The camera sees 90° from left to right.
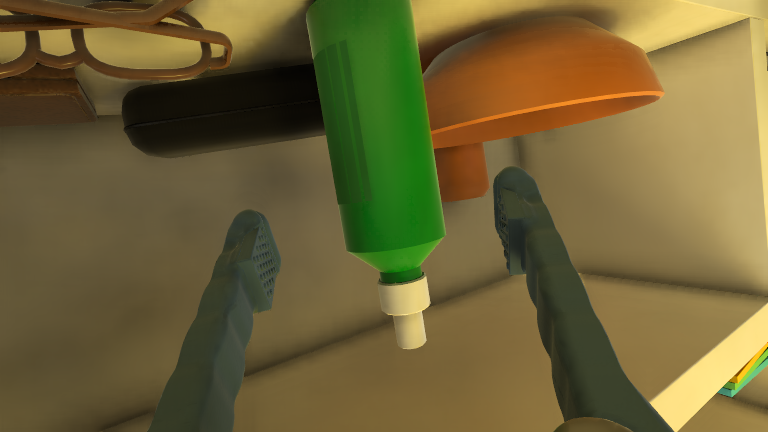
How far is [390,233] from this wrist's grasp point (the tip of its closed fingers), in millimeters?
28

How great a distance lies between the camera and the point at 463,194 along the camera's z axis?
0.48m

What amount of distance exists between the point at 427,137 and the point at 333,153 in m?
0.05

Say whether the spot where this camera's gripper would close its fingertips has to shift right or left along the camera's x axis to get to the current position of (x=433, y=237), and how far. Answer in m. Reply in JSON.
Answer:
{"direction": "right", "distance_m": 0.028}

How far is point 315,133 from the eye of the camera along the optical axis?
0.31 m

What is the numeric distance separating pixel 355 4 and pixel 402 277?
0.15 meters

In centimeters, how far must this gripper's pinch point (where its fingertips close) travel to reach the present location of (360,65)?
8.3

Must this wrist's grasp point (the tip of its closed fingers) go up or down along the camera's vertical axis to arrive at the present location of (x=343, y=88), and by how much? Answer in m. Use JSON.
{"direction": "up", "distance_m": 0.069}

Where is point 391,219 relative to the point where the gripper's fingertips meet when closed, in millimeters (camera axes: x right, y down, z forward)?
(5, 0, 26)

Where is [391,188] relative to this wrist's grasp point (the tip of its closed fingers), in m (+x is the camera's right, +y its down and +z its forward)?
(0.005, -0.017, 0.025)

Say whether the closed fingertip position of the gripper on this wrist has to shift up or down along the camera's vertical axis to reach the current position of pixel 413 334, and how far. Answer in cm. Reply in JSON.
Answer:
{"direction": "down", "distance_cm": 6.9}

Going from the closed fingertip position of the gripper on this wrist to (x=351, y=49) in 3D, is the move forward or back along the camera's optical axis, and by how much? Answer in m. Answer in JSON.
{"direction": "forward", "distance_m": 0.020}

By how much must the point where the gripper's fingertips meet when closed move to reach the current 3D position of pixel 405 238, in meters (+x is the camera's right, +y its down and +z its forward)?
(0.012, 0.010, 0.027)

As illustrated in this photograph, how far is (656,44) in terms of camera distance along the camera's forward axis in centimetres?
42.4

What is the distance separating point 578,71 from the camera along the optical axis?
0.828 feet

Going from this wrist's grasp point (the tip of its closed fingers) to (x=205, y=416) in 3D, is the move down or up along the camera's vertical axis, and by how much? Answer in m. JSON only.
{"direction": "down", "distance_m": 0.045}

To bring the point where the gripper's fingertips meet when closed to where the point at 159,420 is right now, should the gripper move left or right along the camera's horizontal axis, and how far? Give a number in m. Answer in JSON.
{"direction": "left", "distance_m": 0.050}

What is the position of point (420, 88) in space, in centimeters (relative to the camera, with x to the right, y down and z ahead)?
(2.0, -7.1, 21.3)

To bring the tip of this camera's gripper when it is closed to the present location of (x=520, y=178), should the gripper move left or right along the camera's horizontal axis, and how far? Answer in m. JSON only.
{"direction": "right", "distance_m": 0.056}

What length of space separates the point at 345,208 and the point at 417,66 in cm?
8.8
